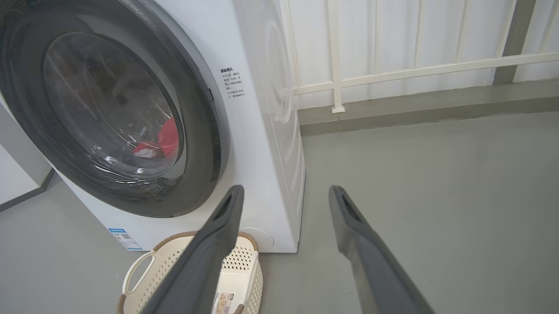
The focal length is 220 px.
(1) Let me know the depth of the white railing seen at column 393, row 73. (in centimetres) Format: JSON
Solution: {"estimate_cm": 116.2}
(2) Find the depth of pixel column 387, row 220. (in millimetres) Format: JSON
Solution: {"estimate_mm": 665}
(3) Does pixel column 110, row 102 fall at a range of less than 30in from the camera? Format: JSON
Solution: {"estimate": true}
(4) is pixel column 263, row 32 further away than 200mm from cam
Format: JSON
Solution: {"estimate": true}
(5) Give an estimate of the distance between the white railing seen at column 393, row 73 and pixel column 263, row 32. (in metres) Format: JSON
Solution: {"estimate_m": 1.030}
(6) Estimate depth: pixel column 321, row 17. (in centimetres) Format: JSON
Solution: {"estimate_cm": 109.9}
